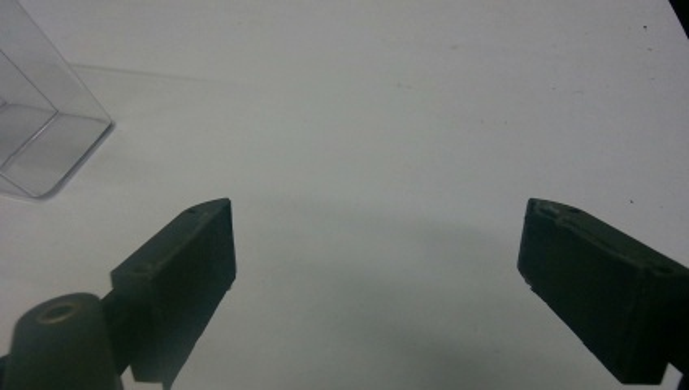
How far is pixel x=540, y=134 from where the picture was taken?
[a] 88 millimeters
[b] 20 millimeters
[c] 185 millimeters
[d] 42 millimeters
c

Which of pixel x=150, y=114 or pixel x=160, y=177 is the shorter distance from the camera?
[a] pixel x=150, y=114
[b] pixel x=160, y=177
b

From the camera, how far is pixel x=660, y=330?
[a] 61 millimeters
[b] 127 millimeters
a

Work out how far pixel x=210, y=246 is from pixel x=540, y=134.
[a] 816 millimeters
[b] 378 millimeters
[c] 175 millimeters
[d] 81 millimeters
c

